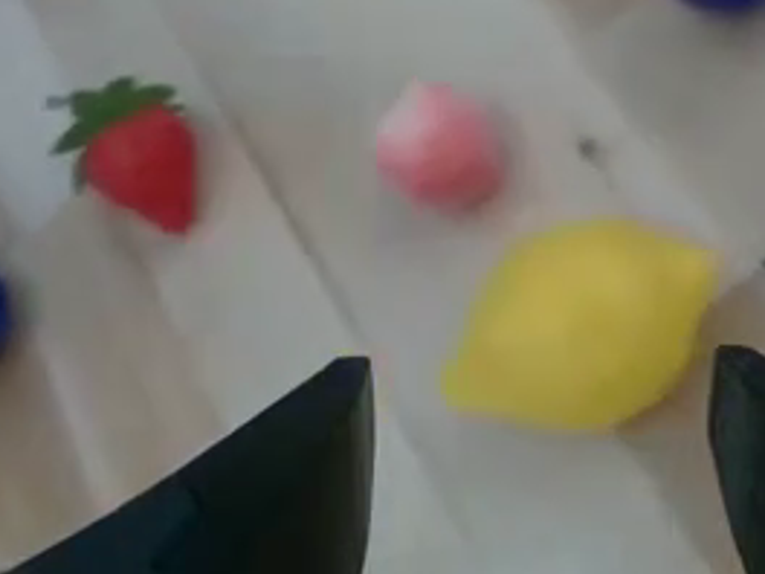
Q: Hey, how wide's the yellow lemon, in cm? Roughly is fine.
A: Around 5 cm across.
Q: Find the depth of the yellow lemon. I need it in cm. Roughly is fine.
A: 19 cm from the camera.
